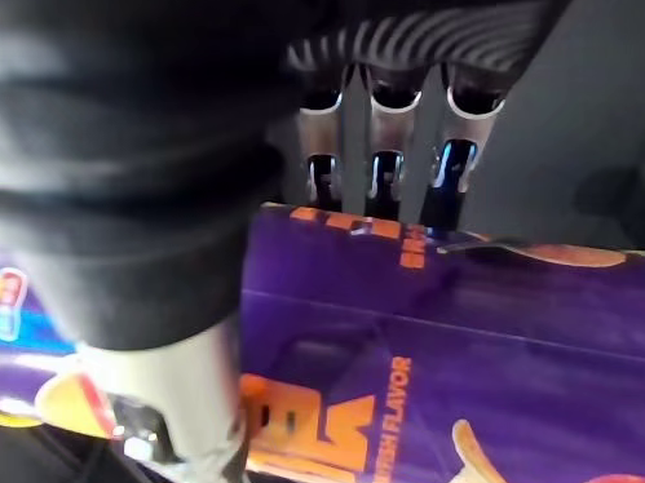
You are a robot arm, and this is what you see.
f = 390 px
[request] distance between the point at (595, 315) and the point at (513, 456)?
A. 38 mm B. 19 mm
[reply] A
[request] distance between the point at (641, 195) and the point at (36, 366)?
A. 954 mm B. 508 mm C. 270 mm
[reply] B
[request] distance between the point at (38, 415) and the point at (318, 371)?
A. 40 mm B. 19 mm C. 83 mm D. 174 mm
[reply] C
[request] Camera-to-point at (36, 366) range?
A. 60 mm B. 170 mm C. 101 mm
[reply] C
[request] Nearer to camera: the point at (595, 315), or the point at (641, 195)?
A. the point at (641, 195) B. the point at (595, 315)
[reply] B
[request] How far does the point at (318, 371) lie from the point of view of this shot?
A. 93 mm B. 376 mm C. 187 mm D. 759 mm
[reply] A
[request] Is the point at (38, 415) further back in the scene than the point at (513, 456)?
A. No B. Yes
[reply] B
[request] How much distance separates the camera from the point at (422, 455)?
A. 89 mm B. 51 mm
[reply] A
